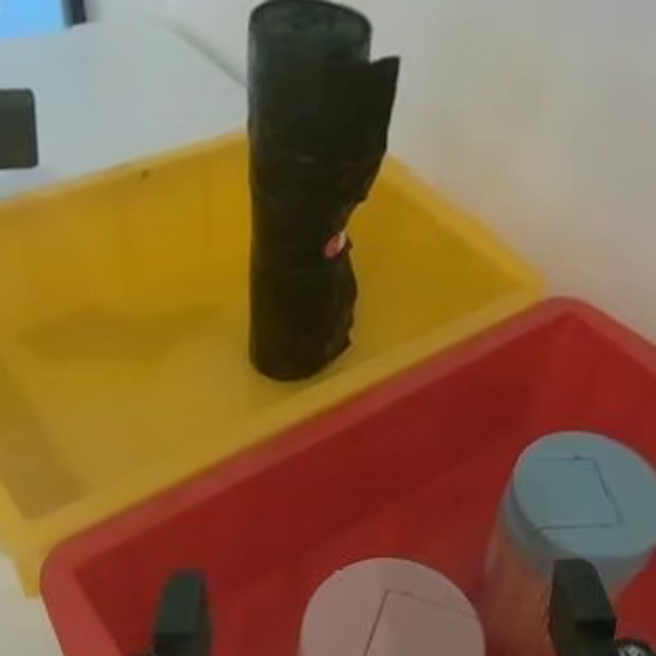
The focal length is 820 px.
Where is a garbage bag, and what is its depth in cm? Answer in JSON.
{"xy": [297, 197], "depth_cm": 30.5}
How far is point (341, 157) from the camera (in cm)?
29.2
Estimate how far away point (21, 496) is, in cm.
34.1
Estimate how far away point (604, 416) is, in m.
0.345
